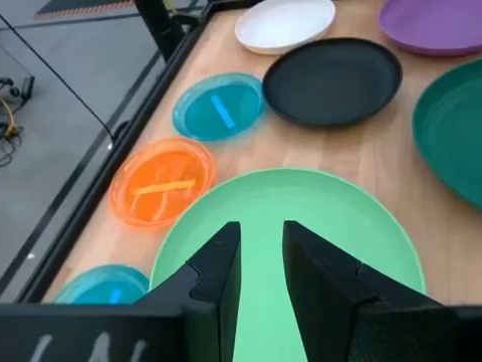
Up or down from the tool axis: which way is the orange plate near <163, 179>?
down
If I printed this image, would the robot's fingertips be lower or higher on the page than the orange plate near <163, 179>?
lower
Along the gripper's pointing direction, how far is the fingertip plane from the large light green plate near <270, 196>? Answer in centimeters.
26.5 centimeters
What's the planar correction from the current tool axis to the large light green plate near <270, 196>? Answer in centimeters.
3.8 centimeters right and 9.2 centimeters down
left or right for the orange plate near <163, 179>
left
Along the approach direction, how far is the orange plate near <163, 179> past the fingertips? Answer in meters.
0.359 meters
